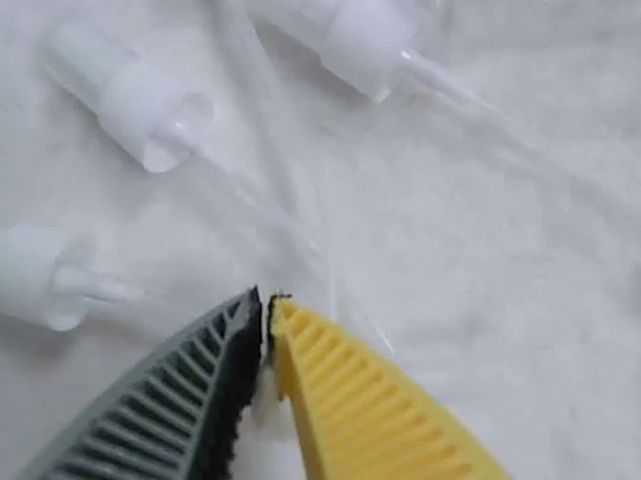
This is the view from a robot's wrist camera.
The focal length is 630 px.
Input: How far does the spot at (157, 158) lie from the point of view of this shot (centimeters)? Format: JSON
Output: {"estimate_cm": 15.7}
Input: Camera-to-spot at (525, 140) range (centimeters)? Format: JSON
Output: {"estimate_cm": 14.8}
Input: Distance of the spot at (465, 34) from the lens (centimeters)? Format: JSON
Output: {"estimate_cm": 15.5}
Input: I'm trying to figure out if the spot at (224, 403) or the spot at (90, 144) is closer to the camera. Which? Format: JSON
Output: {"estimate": "spot at (224, 403)"}
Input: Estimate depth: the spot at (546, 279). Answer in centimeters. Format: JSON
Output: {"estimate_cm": 14.3}
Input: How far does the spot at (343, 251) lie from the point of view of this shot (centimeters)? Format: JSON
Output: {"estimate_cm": 15.3}
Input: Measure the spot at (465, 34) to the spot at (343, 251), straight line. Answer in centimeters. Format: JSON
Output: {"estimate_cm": 6.1}
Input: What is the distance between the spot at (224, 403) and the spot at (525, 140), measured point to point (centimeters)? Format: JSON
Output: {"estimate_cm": 9.2}
